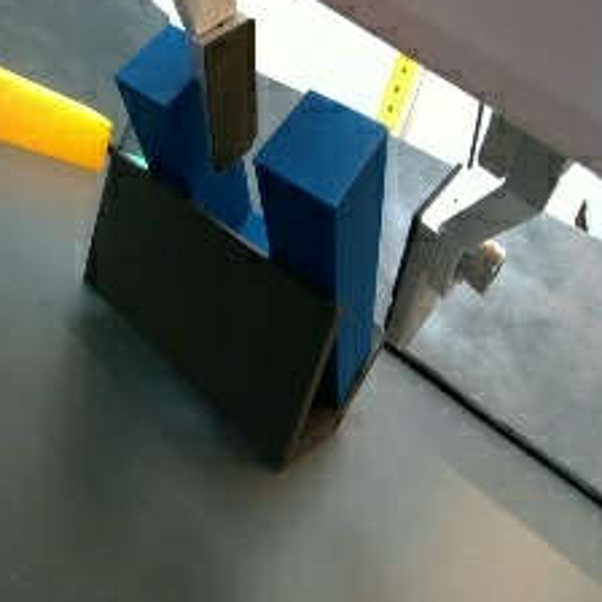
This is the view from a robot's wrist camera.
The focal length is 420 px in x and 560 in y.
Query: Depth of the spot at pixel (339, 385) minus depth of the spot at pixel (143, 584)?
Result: Around 96 mm deeper.
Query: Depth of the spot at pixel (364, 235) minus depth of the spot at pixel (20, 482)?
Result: Around 49 mm deeper.
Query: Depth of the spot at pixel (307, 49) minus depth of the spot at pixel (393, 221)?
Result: Around 280 mm deeper.
